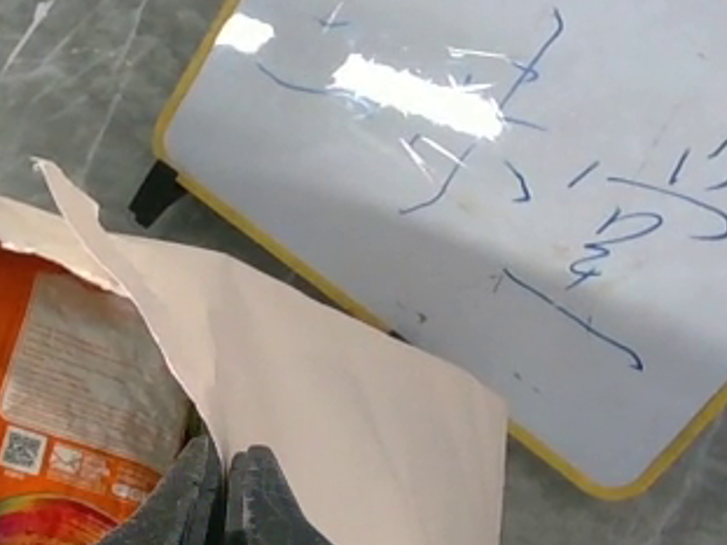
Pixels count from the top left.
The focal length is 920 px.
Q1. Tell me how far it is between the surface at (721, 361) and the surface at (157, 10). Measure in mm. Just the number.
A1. 364

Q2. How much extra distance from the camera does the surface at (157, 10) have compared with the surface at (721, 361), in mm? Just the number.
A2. 128

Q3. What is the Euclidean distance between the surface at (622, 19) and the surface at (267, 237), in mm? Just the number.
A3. 190

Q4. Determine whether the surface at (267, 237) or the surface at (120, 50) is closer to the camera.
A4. surface at (267, 237)

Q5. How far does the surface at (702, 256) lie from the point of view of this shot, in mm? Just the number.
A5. 418

